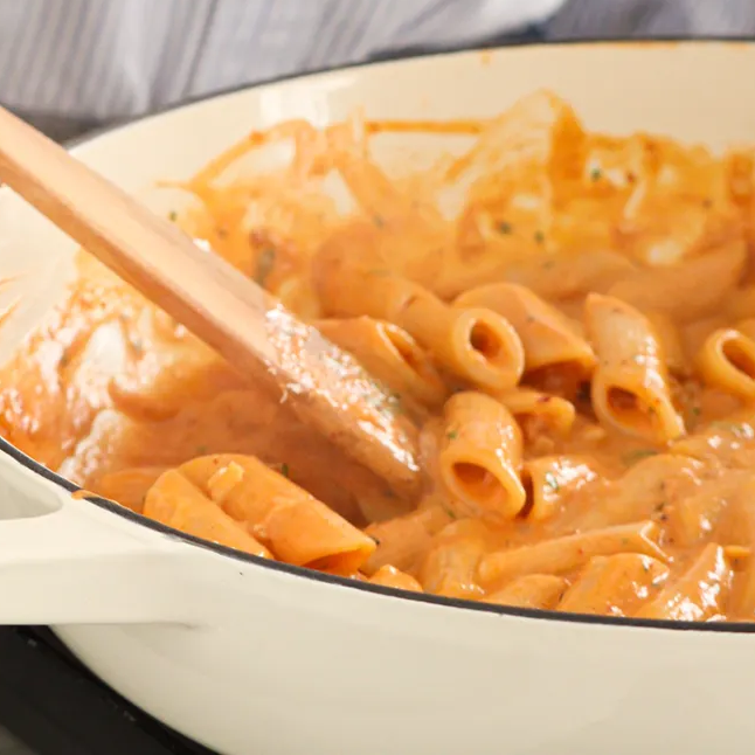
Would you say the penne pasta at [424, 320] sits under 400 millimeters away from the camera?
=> no
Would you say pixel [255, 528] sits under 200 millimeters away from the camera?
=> no
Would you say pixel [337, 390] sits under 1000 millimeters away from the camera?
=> yes
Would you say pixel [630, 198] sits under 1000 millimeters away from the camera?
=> yes
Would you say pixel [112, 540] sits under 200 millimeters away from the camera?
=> no
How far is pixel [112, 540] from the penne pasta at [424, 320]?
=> about 14.6 centimeters
